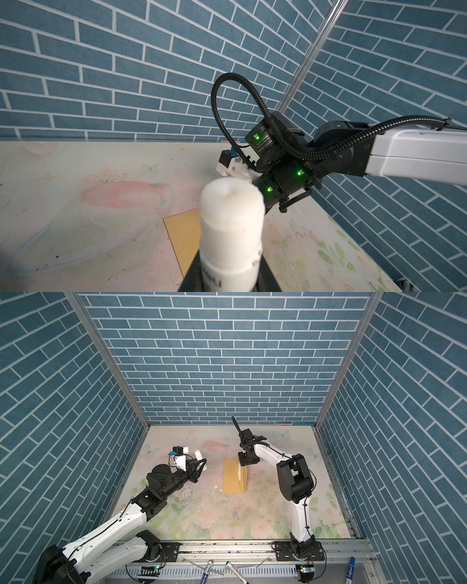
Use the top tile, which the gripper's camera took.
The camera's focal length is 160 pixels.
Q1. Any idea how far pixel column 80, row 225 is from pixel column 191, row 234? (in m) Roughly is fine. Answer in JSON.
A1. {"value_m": 0.21}

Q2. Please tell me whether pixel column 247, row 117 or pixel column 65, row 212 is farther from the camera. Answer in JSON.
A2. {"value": "pixel column 247, row 117"}

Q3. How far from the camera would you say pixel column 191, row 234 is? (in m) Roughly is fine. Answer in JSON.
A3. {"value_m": 0.37}

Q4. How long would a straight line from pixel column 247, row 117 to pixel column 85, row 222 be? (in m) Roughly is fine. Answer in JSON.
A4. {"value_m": 0.66}

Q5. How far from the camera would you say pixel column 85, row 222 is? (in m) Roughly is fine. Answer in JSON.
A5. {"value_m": 0.31}

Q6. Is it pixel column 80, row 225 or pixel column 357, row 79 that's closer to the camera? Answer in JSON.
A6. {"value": "pixel column 80, row 225"}

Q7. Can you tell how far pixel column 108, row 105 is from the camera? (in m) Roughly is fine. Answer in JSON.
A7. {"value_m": 0.45}

